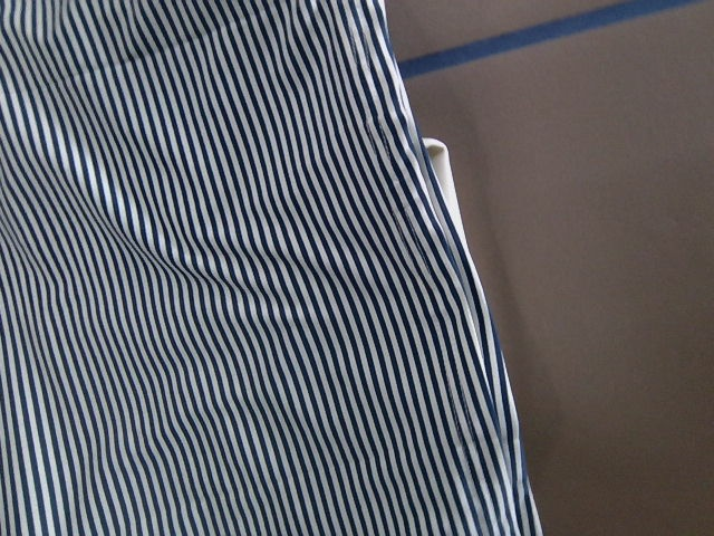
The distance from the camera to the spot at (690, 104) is twenty-six centimetres.
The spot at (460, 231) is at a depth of twenty-seven centimetres.
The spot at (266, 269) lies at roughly twenty-eight centimetres from the camera.
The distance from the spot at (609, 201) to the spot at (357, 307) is fourteen centimetres.
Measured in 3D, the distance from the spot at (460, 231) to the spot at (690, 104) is thirteen centimetres.
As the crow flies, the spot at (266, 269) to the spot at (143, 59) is fourteen centimetres.
